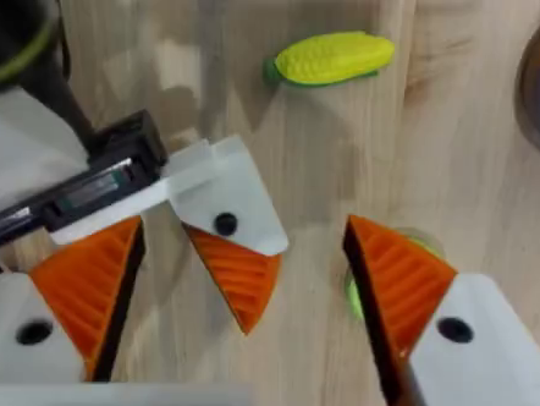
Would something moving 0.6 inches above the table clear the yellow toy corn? No.
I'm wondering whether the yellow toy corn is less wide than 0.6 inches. No.
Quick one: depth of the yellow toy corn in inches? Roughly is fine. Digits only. 12
